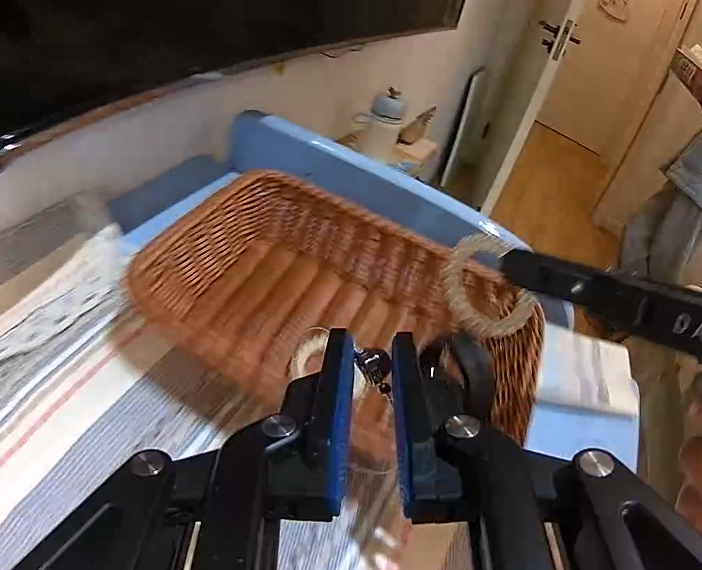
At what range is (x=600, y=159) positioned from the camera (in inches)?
123.22

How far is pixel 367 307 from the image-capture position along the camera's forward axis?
367 millimetres

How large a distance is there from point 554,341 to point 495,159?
161.8cm

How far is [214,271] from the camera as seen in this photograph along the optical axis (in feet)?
1.16

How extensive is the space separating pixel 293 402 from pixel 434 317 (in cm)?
28.8

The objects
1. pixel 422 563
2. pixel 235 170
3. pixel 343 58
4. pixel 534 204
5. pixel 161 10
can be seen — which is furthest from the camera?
pixel 534 204

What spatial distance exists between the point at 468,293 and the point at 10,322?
383mm

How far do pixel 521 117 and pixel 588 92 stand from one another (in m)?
2.08

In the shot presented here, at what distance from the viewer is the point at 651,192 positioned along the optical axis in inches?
76.48

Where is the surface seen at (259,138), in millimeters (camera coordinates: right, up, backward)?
(-103, 159, -454)

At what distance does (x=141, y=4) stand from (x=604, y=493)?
0.999ft

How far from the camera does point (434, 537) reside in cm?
25.6

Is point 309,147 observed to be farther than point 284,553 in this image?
Yes

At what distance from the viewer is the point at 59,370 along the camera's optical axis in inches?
10.59

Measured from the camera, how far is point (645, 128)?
183.0 cm

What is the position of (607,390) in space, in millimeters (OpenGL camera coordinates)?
(244, -109, -360)

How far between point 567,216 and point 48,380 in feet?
8.19

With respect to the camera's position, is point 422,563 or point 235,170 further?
point 235,170

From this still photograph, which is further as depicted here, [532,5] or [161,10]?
[532,5]

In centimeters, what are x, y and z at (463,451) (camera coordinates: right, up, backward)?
(2.1, -3.2, -7.6)

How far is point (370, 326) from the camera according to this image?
13.93 inches

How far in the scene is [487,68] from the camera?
1.89 m

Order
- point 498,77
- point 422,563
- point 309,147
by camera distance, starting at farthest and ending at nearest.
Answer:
point 498,77
point 309,147
point 422,563
